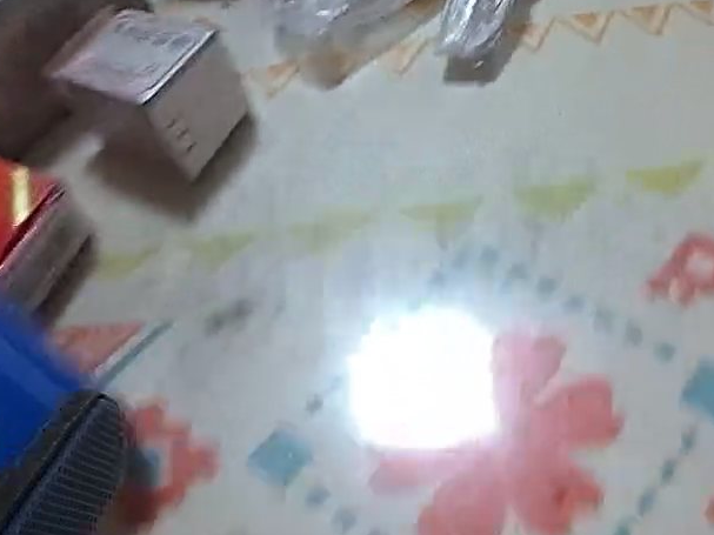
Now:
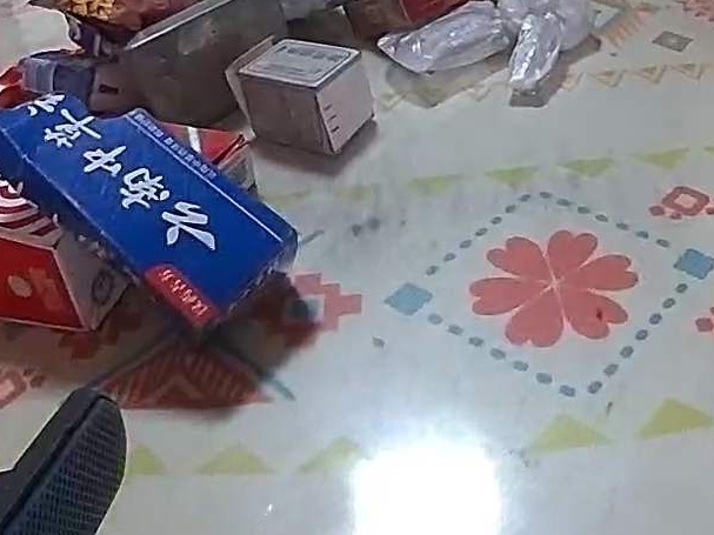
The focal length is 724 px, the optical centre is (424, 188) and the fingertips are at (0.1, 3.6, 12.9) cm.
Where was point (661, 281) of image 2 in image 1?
[659, 428]
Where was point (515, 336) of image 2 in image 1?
[434, 533]
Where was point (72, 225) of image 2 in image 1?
out of view
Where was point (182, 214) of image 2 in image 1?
out of view
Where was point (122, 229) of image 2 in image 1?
out of view
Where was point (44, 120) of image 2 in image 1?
out of view
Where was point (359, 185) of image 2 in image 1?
[225, 235]
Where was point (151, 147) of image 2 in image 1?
out of view
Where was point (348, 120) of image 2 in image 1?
[208, 131]
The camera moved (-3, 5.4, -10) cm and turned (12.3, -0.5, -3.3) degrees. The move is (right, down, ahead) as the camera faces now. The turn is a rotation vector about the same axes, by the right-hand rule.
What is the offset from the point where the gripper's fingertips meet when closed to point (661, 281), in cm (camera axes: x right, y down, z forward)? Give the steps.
Same point in image 1: (659, 428)
Lens distortion: noticeable, but triangulation still works here
With the camera's turn undone = (659, 428) rotated by (-12.3, 0.5, 3.3) degrees = (671, 633)
Shift in y = 633 - 281 = 352 px
Pixels from centre = 633 - 188 = 445 px
Depth = (focal length · move down - pixels from centre · move ahead) / shift = (724 · 5.4 - 445 · (-10)) / 352 = (3909.6 - (-4450)) / 352 = 8359.6 / 352 = 23.7 cm
Right of the camera ≈ 8.2 cm
Down from the camera ≈ 3.2 cm
From the fingertips = (right, down, depth) - fingertips = (8.2, 3.2, 23.7) - (0.1, 3.6, 12.9) = (8.1, -0.4, 10.8) cm
Between the fingers? no
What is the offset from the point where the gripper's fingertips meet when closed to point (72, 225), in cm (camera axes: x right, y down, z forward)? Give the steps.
Same point in image 1: out of view, so can't triangulate
Depth ≈ 20.6 cm
Right of the camera ≈ -10.9 cm
Down from the camera ≈ 1.1 cm
From the fingertips = (right, down, depth) - fingertips = (-10.9, 1.1, 20.6) - (0.1, 3.6, 12.9) = (-11.0, -2.5, 7.7) cm
Between the fingers? no
